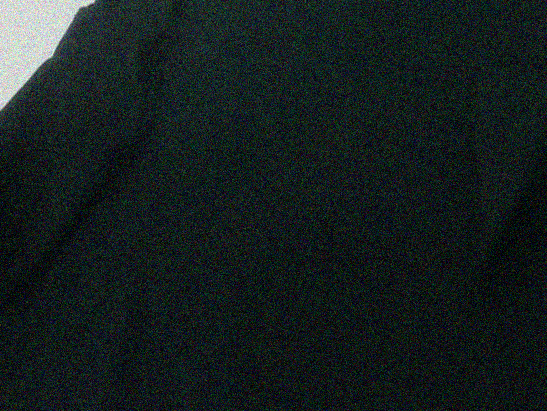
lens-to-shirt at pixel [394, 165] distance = 0.33 m
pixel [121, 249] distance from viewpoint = 0.43 m
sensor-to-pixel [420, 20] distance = 0.36 m
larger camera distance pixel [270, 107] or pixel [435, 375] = pixel [270, 107]
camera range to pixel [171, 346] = 0.37 m
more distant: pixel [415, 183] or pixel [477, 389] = pixel [415, 183]
